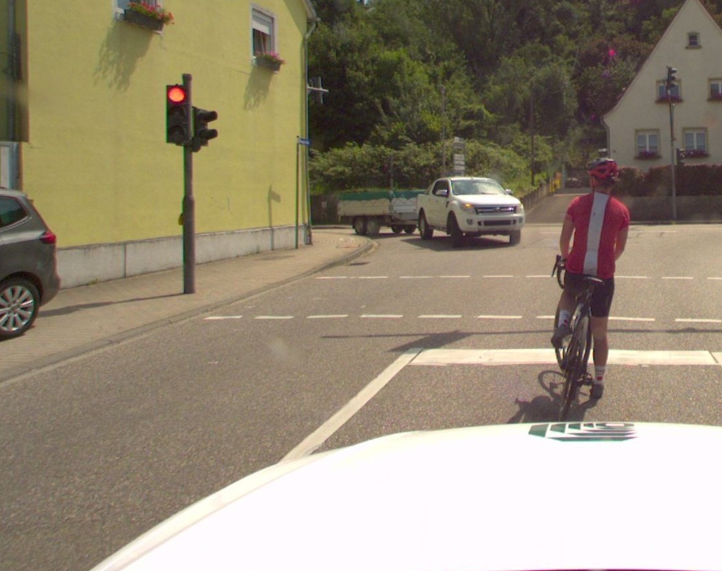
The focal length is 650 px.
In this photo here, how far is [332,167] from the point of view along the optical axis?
3699 centimetres

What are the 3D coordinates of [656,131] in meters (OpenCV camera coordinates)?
(15.33, -7.76, 31.16)

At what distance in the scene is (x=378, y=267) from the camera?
524 inches

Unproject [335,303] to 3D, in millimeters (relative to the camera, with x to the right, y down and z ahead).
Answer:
(-243, 214, 9460)

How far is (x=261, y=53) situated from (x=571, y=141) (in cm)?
4152

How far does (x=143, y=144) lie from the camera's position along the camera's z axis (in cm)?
1318

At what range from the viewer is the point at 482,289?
947cm

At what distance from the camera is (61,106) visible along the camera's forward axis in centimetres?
1161

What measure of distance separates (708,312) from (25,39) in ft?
34.0

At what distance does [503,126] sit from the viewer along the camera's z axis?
1880 inches

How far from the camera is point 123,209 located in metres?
12.9

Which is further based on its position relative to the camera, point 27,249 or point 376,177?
point 376,177

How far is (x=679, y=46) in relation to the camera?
29.9 metres

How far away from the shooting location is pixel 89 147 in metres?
12.1

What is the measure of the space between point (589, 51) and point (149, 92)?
5965 centimetres

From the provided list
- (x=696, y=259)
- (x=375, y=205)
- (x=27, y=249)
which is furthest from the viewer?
(x=375, y=205)

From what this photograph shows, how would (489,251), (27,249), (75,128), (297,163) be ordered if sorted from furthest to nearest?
(297,163), (489,251), (75,128), (27,249)

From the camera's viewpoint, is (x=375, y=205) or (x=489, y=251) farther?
(x=375, y=205)

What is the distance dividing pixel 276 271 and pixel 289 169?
5.13 m

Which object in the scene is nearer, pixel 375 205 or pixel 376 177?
pixel 375 205

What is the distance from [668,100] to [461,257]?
2269 cm

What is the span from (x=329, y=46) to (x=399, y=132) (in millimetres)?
11023

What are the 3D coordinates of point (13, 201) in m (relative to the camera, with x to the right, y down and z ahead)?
(-3.55, -1.00, 8.54)
